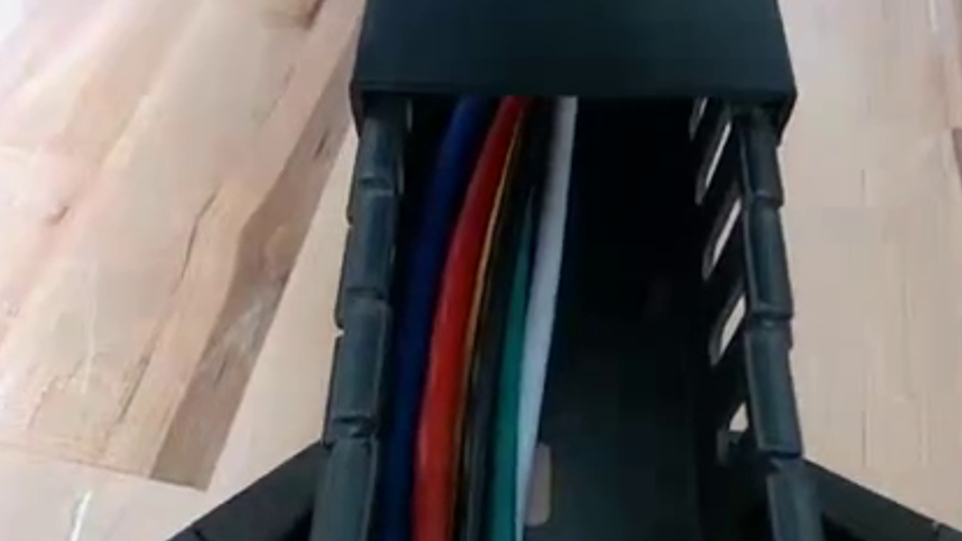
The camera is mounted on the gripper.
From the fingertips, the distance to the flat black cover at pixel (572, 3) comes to 6.2 centimeters.
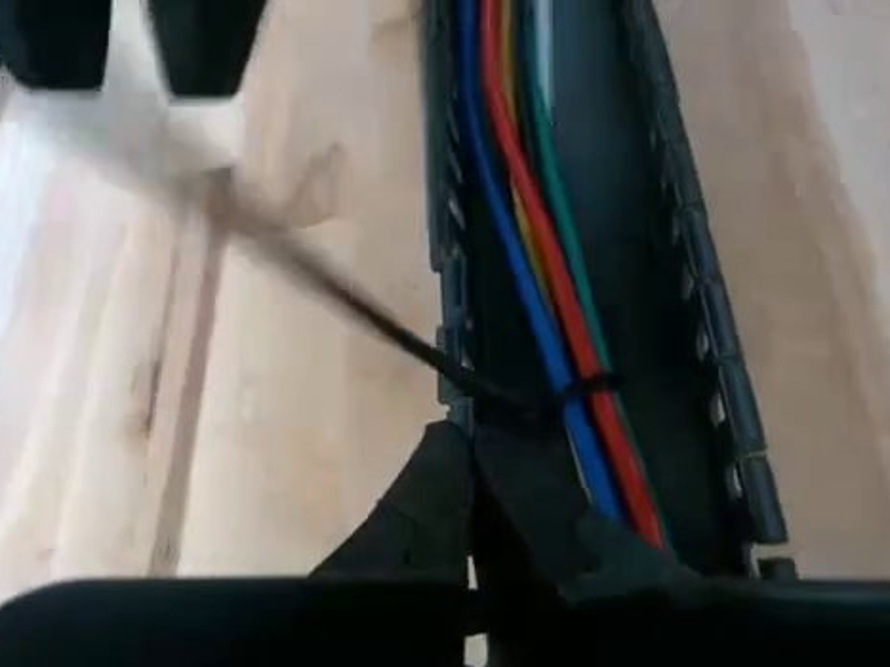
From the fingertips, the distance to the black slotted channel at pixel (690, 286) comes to 6.5 centimeters.
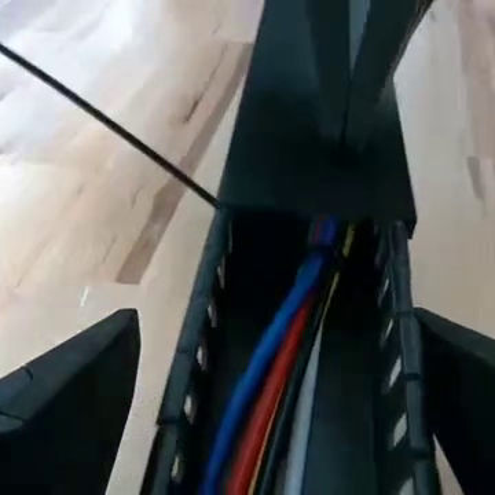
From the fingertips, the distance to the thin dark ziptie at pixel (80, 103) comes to 20.2 centimeters.
